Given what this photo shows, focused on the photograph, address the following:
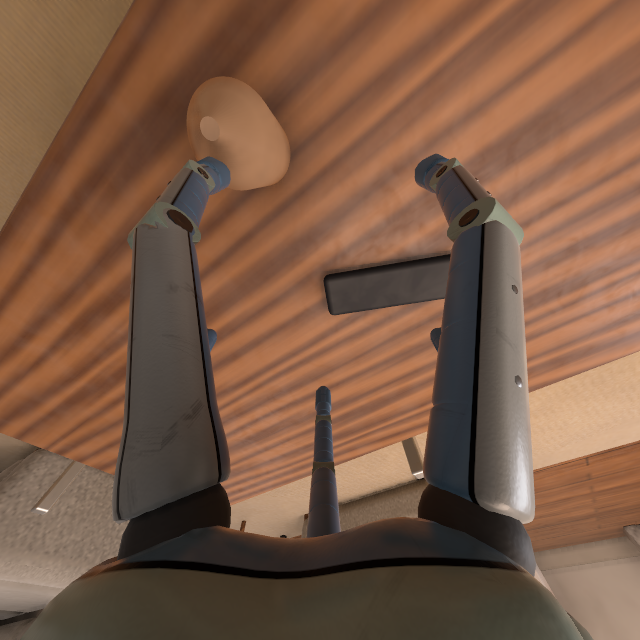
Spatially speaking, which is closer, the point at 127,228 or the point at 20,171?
the point at 127,228

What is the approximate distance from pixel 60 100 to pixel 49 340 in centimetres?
58.4

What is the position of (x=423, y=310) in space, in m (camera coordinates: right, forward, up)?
(0.152, 0.332, 0.014)

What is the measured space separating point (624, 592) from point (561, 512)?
126.4 cm

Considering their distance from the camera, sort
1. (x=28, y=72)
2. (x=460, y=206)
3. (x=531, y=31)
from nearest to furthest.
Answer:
1. (x=460, y=206)
2. (x=531, y=31)
3. (x=28, y=72)

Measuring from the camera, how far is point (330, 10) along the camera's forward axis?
18.1 centimetres

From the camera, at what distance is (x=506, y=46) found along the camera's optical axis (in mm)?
193

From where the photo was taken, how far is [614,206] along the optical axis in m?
0.26

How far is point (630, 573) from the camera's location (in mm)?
2205

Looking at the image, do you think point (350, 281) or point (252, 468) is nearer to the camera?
point (350, 281)

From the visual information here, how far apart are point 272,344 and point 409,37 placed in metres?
0.36

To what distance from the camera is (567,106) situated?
0.703 ft

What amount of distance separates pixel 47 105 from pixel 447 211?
0.92 metres

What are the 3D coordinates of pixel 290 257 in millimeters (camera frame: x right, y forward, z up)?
(-37, 287, 79)

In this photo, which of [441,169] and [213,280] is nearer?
[441,169]

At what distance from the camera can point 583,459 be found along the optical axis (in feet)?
4.81

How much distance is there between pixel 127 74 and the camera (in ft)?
0.65

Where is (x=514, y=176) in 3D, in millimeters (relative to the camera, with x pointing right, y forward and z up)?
(210, 244, 155)

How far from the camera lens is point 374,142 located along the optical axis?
22.6 centimetres

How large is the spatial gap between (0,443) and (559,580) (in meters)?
4.92

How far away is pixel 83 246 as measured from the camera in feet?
0.90

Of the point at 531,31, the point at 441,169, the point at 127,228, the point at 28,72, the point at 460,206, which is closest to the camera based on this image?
the point at 460,206

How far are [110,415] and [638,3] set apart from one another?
851 mm
